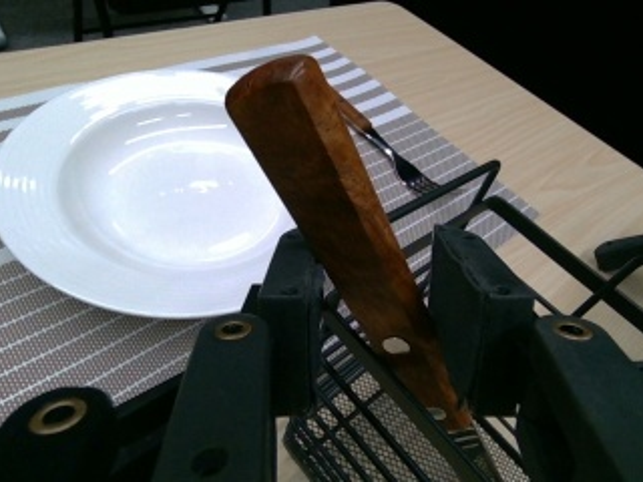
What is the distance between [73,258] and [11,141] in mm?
92

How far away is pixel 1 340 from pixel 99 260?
0.059 m

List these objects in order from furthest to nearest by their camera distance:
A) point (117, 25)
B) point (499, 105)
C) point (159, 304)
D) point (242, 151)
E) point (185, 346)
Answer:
point (117, 25) > point (499, 105) > point (242, 151) > point (185, 346) > point (159, 304)

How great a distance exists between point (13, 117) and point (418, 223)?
30.0 centimetres

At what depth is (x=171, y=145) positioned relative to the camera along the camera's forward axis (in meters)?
0.311

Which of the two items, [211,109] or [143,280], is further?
[211,109]

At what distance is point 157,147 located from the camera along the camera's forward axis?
30.7cm

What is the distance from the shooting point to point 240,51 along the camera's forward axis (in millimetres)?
428

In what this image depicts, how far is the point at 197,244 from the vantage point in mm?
266

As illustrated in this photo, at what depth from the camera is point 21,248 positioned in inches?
8.37

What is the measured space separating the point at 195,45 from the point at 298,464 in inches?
15.06

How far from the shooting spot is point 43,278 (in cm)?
20.4

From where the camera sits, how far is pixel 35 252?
213mm

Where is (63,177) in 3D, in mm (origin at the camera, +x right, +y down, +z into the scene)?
(-149, -37, 258)

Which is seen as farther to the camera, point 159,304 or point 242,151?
point 242,151

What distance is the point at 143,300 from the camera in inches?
8.19

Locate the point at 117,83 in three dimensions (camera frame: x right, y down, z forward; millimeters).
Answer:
(-141, -109, 308)
